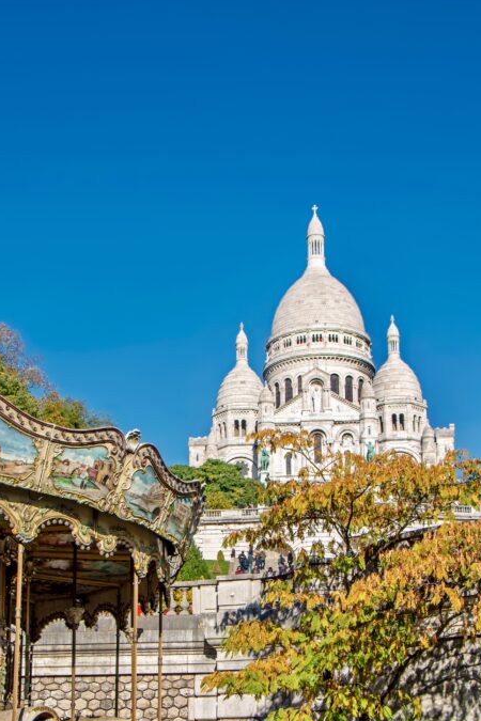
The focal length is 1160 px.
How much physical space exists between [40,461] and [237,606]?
10.5m

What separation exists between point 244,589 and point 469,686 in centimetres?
496

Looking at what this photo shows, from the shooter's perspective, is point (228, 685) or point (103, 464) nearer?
point (103, 464)

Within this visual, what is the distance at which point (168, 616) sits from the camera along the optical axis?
2293 cm

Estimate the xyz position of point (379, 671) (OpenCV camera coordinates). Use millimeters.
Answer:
(2212, 4928, 18205)

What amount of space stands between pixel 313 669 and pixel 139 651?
5.76m

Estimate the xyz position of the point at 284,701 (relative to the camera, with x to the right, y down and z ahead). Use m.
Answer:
(0.79, 6.08, 20.42)

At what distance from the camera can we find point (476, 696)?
19031mm

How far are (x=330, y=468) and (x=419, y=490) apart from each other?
1699 mm

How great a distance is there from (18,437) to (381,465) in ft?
26.9

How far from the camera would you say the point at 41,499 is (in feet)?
42.1

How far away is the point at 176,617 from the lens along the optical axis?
22.7 metres

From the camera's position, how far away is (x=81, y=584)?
1825 centimetres

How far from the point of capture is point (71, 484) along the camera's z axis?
12.8m

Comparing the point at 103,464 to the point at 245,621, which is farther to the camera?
the point at 245,621

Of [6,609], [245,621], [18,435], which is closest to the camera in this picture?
[18,435]

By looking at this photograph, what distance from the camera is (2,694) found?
1511 centimetres

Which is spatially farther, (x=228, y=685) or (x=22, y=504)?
(x=228, y=685)

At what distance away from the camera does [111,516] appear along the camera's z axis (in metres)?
13.6

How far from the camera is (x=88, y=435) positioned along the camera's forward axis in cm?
1278

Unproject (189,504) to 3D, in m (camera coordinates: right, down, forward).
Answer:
(-0.66, 1.88, 14.99)

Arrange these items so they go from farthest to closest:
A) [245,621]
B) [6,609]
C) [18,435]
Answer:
[245,621]
[6,609]
[18,435]

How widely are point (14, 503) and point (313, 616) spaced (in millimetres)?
6817
